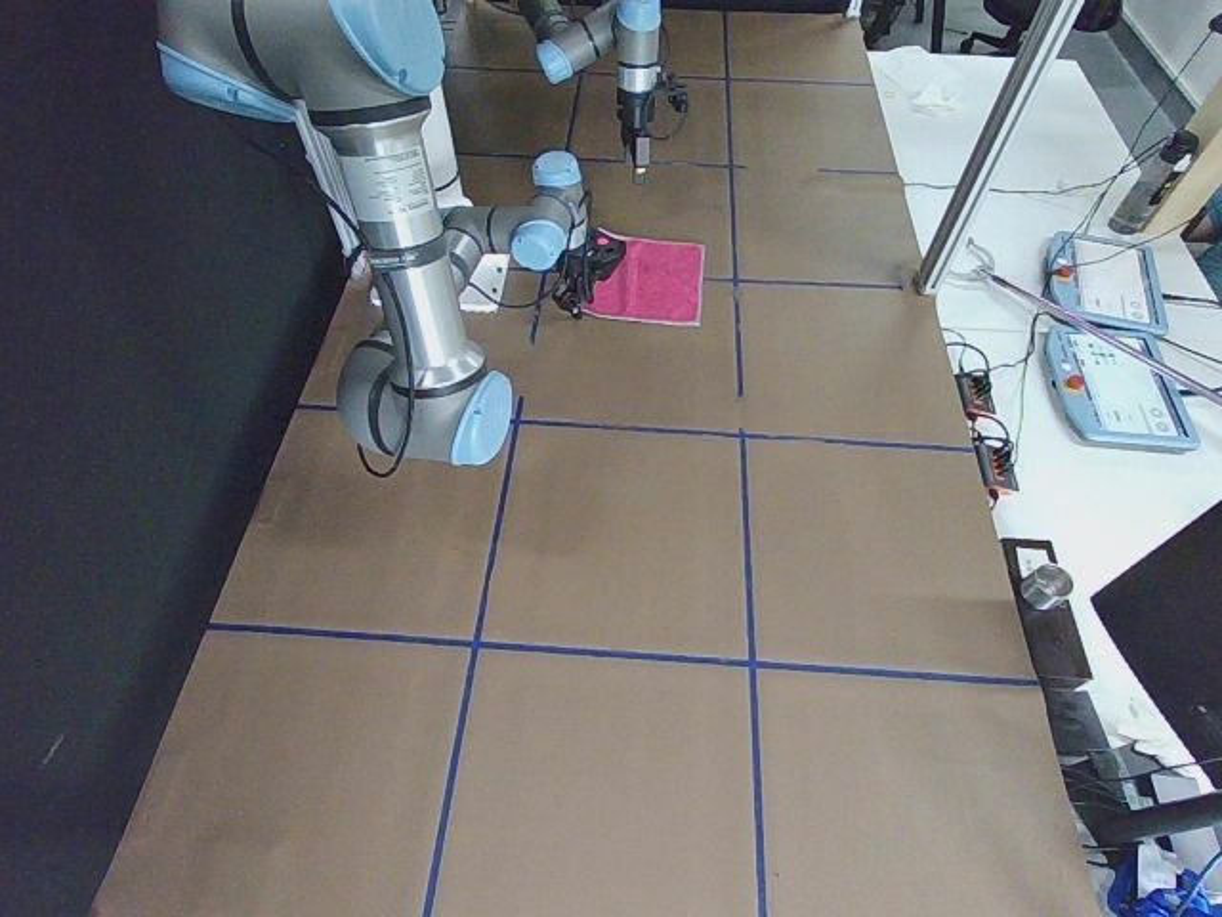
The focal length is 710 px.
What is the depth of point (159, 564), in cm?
105.6
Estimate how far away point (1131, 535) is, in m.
1.24
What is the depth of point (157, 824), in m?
0.89
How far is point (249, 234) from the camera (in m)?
1.21
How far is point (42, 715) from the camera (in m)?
0.85
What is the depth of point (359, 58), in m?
0.60
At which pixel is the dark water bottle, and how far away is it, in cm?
(1179, 149), 156.6 cm
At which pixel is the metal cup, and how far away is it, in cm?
(1045, 587), 108.5 cm
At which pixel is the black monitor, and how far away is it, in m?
(1167, 606), 0.878 m
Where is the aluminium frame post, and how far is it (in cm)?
(988, 165), 119.1 cm
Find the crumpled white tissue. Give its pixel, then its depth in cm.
(938, 102), 203.2 cm
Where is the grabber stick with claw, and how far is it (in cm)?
(990, 274), 162.7 cm
